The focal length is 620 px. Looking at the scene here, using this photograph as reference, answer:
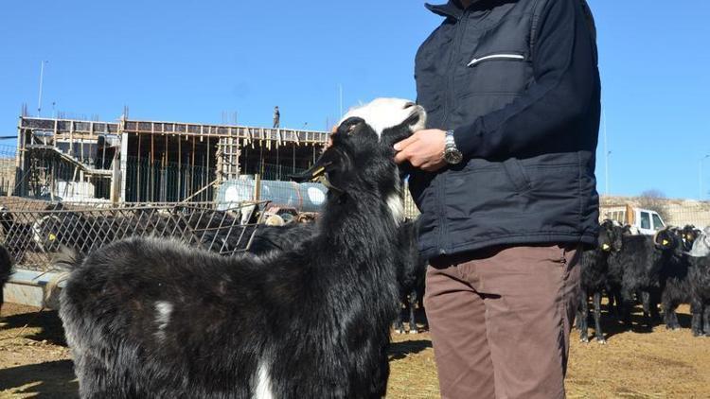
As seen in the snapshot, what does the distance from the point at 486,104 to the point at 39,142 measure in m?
34.5

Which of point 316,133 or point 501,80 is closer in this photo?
point 501,80

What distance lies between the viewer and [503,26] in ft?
7.50

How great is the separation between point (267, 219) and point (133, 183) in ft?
68.3

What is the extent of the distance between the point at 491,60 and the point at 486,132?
0.31 metres

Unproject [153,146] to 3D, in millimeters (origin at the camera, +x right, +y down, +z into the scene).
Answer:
(-10936, -2908, 33938)

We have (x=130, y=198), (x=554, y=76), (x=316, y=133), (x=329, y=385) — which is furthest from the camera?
(x=316, y=133)

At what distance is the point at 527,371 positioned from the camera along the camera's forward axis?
2.16 metres

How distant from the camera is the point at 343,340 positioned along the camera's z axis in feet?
8.40

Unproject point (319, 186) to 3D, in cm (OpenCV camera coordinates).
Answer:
(-123, -44, 2167)

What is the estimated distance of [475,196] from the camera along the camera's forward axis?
88.4 inches

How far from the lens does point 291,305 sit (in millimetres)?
2676

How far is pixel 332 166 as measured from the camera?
273 centimetres

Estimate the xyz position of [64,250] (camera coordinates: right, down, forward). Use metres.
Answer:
(-1.68, 0.29, 3.62)

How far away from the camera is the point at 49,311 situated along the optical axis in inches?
404

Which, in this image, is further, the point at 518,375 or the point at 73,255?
the point at 73,255

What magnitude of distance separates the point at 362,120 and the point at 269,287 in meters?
0.85

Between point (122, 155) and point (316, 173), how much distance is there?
29.6 metres

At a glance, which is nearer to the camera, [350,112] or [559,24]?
[559,24]

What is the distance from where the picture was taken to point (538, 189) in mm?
2143

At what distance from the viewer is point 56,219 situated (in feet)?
24.5

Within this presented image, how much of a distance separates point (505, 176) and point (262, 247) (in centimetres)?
549

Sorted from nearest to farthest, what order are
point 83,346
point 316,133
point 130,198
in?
point 83,346
point 130,198
point 316,133
